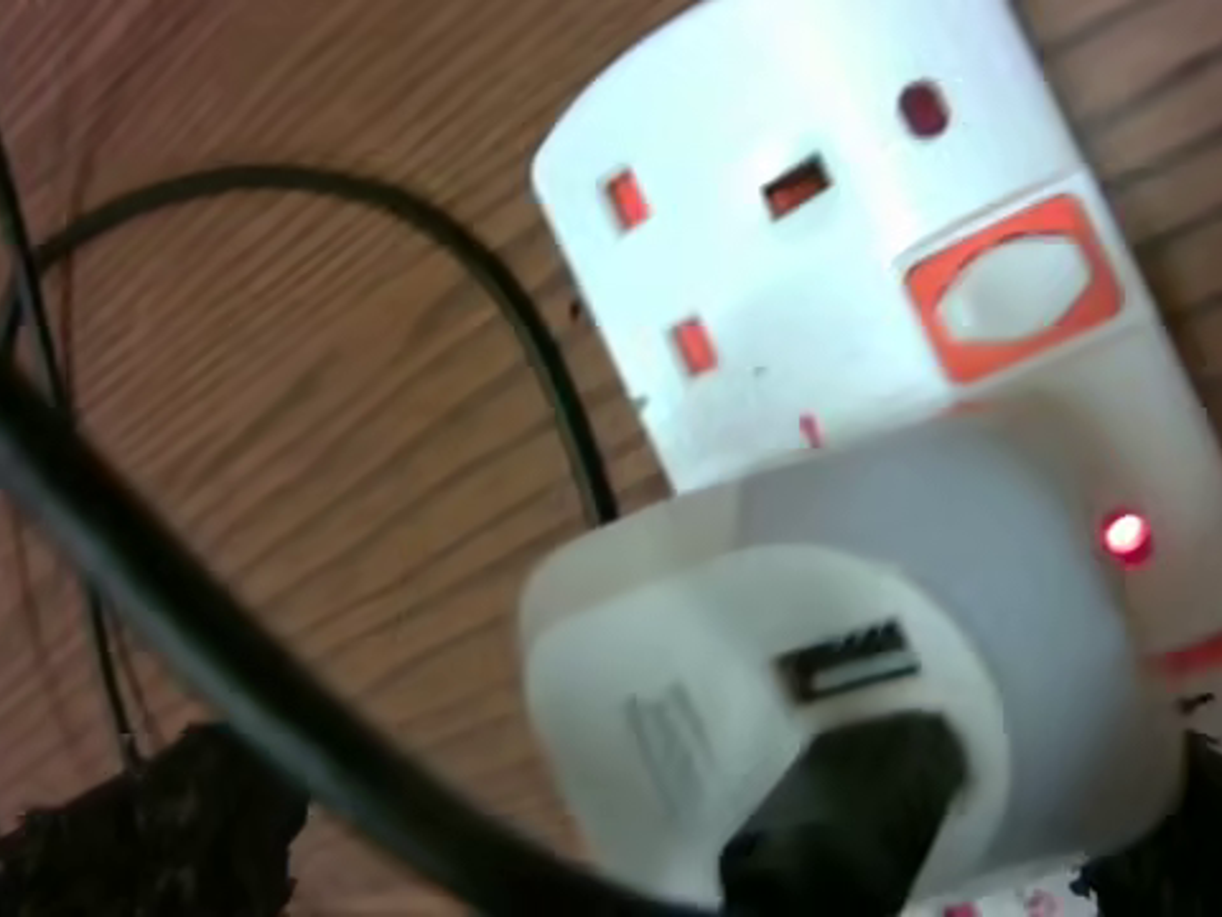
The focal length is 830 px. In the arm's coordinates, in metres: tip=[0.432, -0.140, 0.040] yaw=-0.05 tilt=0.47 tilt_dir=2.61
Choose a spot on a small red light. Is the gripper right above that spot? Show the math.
Small red light: at (1129, 533)
Spot straight below the gripper: (708, 758)
Offset right in the picture: about 0.042 m
Offset up in the picture: about 0.026 m
Picture right, in the arm's axes = (cos(yaw), sin(yaw)) = (cos(-0.05), sin(-0.05)) = (0.999, -0.050)
Picture up, in the arm's axes = (-sin(yaw), cos(yaw)) = (0.050, 0.999)
Move = offset right * picture right + offset up * picture up = 0.042 * (0.999, -0.050) + 0.026 * (0.050, 0.999) = (0.043, 0.024) m
Goal = tip + move = (0.432, -0.140) + (0.043, 0.024) = (0.475, -0.116) m
Distance to move = sqrt(0.043^2 + 0.024^2) = 0.049 m
Lined up (within 0.02 m)? 0.049 >= 0.02, so no
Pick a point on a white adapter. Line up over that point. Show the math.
White adapter: at (767, 612)
Spot straight below the gripper: (708, 758)
Offset right in the picture: about 0.011 m
Offset up in the picture: about 0.024 m
Picture right, in the arm's axes = (cos(yaw), sin(yaw)) = (cos(-0.05), sin(-0.05)) = (0.999, -0.050)
Picture up, in the arm's axes = (-sin(yaw), cos(yaw)) = (0.050, 0.999)
Move = offset right * picture right + offset up * picture up = 0.011 * (0.999, -0.050) + 0.024 * (0.050, 0.999) = (0.012, 0.023) m
Goal = tip + move = (0.432, -0.140) + (0.012, 0.023) = (0.444, -0.117) m
Distance to move = sqrt(0.012^2 + 0.023^2) = 0.026 m
Lined up already (within 0.02 m)? 0.026 >= 0.02, so no
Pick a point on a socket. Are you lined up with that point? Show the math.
Socket: at (798, 230)
Spot straight below the gripper: (708, 758)
Offset right in the picture: about 0.001 m
Offset up in the picture: about 0.060 m
Picture right, in the arm's axes = (cos(yaw), sin(yaw)) = (cos(-0.05), sin(-0.05)) = (0.999, -0.050)
Picture up, in the arm's axes = (-sin(yaw), cos(yaw)) = (0.050, 0.999)
Move = offset right * picture right + offset up * picture up = 0.001 * (0.999, -0.050) + 0.060 * (0.050, 0.999) = (0.004, 0.060) m
Goal = tip + move = (0.432, -0.140) + (0.004, 0.060) = (0.436, -0.080) m
Distance to move = sqrt(0.004^2 + 0.060^2) = 0.060 m
Lined up (within 0.02 m)? 0.060 >= 0.02, so no
